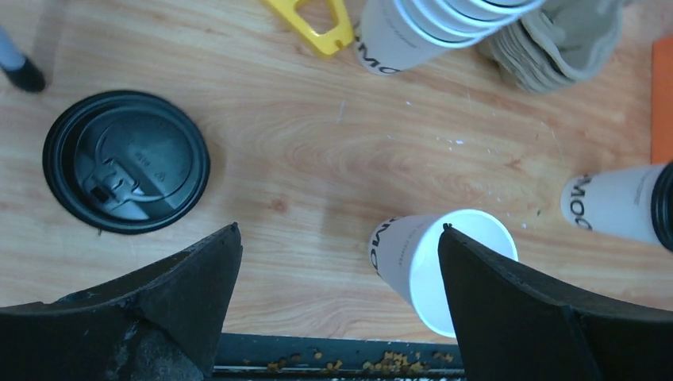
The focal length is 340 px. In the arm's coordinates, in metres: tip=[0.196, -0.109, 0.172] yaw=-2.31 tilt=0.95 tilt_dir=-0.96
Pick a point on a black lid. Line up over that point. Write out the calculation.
Black lid: at (127, 160)
Going straight down, the gripper lands at: (283, 217)
Offset right in the image ~ -0.111 m
Offset up in the image ~ 0.041 m
Image right, in the arm's axes = (cos(yaw), sin(yaw)) = (cos(-2.31), sin(-2.31)) = (-0.674, -0.739)
Image up, in the arm's axes = (-sin(yaw), cos(yaw)) = (0.739, -0.674)
Move = offset right * image right + offset up * image up = -0.111 * (-0.674, -0.739) + 0.041 * (0.739, -0.674) = (0.105, 0.054) m
Target = tip + move = (0.196, -0.109) + (0.105, 0.054) = (0.301, -0.055) m
Distance to move = sqrt(0.105**2 + 0.054**2) = 0.118 m
Lined up to begin with (within 0.02 m)? 0.118 >= 0.02, so no
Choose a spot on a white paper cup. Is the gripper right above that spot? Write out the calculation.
White paper cup: at (405, 237)
Going straight down, the gripper lands at: (283, 217)
Offset right in the image ~ 0.076 m
Offset up in the image ~ -0.011 m
Image right, in the arm's axes = (cos(yaw), sin(yaw)) = (cos(-2.31), sin(-2.31)) = (-0.674, -0.739)
Image up, in the arm's axes = (-sin(yaw), cos(yaw)) = (0.739, -0.674)
Move = offset right * image right + offset up * image up = 0.076 * (-0.674, -0.739) + (-0.011) * (0.739, -0.674) = (-0.059, -0.049) m
Target = tip + move = (0.196, -0.109) + (-0.059, -0.049) = (0.137, -0.158) m
Distance to move = sqrt((-0.059)**2 + (-0.049)**2) = 0.077 m
Lined up (within 0.02 m)? 0.077 >= 0.02, so no
